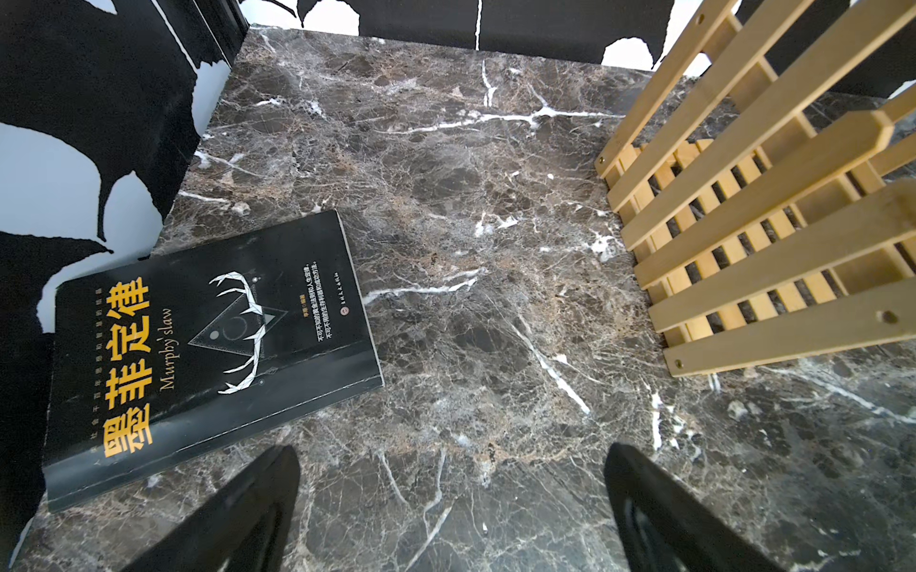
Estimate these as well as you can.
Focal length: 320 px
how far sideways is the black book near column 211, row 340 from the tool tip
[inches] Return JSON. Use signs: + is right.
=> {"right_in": -6.9}
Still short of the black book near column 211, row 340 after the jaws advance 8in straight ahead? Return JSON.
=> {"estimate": false}
